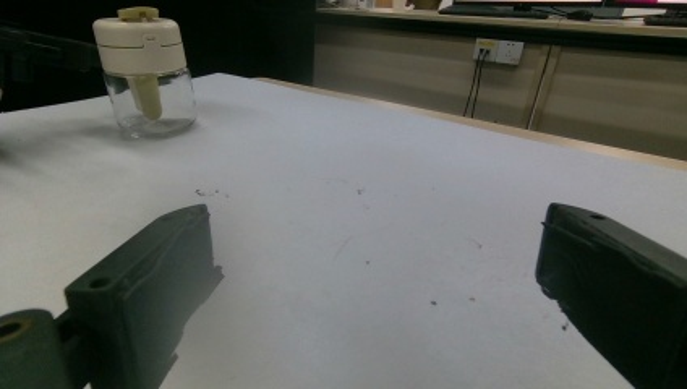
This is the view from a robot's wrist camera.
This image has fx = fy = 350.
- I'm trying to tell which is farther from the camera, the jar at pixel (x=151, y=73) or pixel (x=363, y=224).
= jar at pixel (x=151, y=73)
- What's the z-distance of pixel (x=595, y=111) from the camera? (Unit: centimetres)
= 125.7
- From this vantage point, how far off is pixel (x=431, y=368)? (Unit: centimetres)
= 15.6
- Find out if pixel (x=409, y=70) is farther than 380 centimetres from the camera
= No.
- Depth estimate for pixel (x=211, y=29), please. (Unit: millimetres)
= 980
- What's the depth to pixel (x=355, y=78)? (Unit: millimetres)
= 1696
